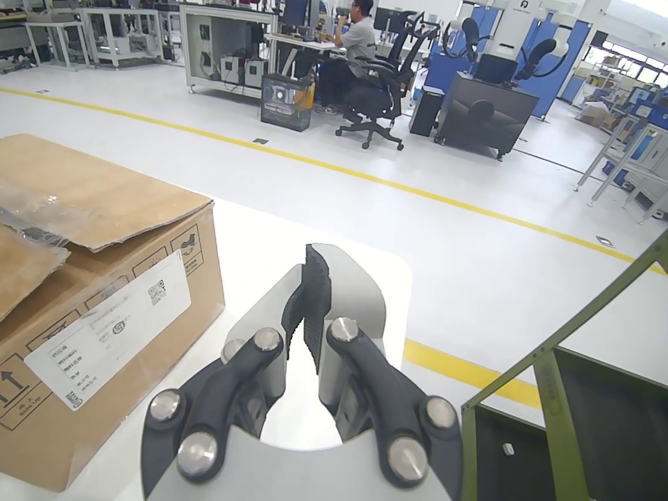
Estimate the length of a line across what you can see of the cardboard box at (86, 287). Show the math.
Physical size ≈ 29.9 cm
Edges: (86, 154), (86, 464)
Apparent size = 464 - 154 = 310 px
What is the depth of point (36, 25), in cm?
315.5
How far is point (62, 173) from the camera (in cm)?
25.7
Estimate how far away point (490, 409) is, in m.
0.78
